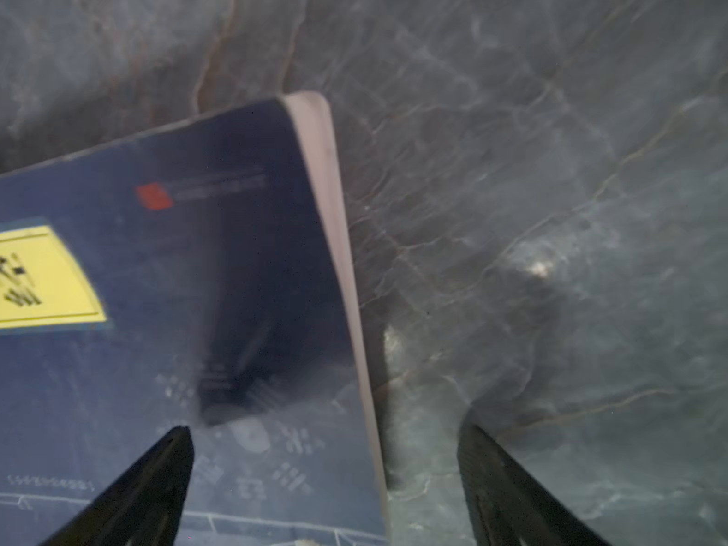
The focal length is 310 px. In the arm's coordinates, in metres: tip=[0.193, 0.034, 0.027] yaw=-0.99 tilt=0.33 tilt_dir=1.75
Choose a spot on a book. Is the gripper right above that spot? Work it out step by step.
Book: pixel (118, 293)
Going straight down, the gripper lands at: (320, 444)
Error right in the picture ≈ -0.057 m
Error up in the picture ≈ 0.043 m
Picture right, in the arm's axes = (cos(yaw), sin(yaw)) = (cos(-0.99), sin(-0.99)) = (0.549, -0.836)
Picture up, in the arm's axes = (-sin(yaw), cos(yaw)) = (0.836, 0.549)
Move = error right × picture right + error up × picture up = -0.057 × (0.549, -0.836) + 0.043 × (0.836, 0.549) = (0.005, 0.071) m
Goal = tip + move = (0.193, 0.034) + (0.005, 0.071) = (0.198, 0.105) m
Length of the move = √(0.005² + 0.071²) = 0.071 m
Lined up (within 0.02 m)? 0.071 ≥ 0.02, so no
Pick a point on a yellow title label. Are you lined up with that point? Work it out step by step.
Yellow title label: pixel (7, 279)
Going straight down, the gripper lands at: (320, 444)
Error right in the picture ≈ -0.097 m
Error up in the picture ≈ 0.043 m
Picture right, in the arm's axes = (cos(yaw), sin(yaw)) = (cos(-0.99), sin(-0.99)) = (0.549, -0.836)
Picture up, in the arm's axes = (-sin(yaw), cos(yaw)) = (0.836, 0.549)
Move = error right × picture right + error up × picture up = -0.097 × (0.549, -0.836) + 0.043 × (0.836, 0.549) = (-0.017, 0.105) m
Goal = tip + move = (0.193, 0.034) + (-0.017, 0.105) = (0.176, 0.139) m
Length of the move = √((-0.017)² + 0.105²) = 0.106 m
Lined up (within 0.02 m)? 0.106 ≥ 0.02, so no
